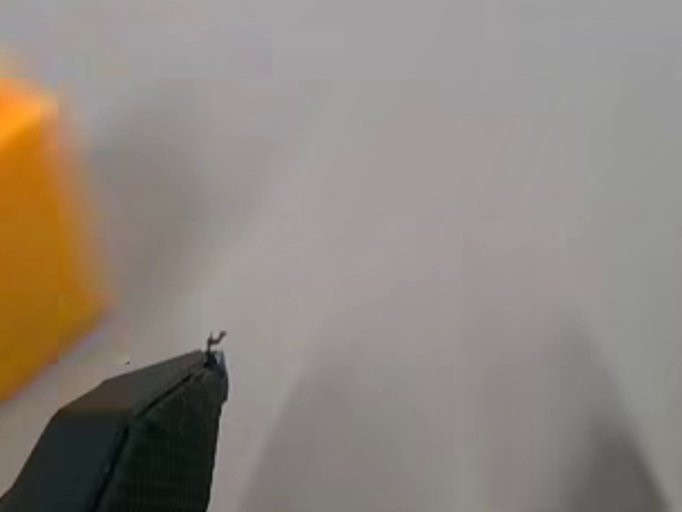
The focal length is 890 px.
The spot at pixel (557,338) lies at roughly 0.148 meters from the camera.
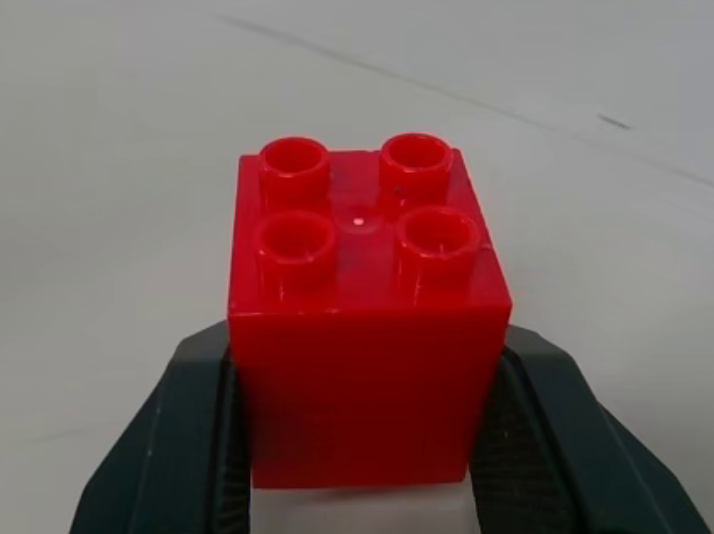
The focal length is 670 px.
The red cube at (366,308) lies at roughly 0.071 meters from the camera.
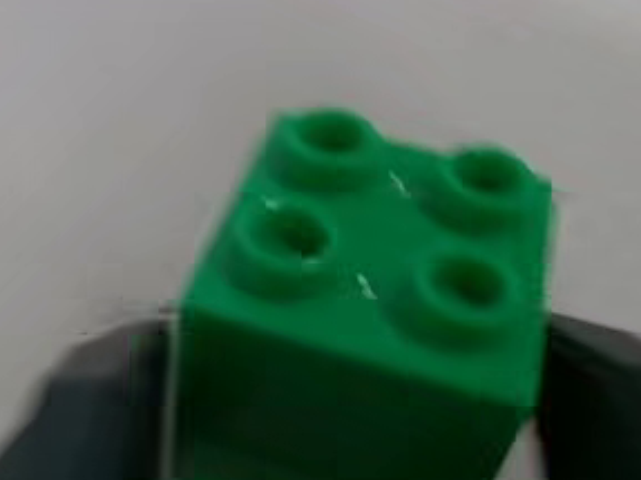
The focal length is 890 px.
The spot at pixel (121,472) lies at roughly 0.070 meters from the camera.
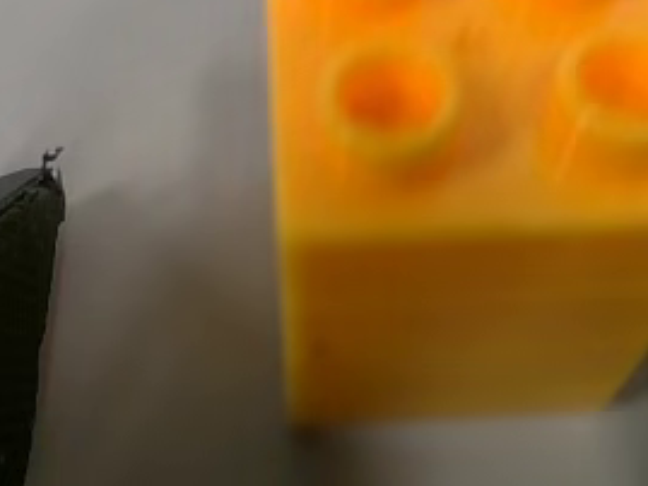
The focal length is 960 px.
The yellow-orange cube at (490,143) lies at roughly 0.071 meters from the camera.
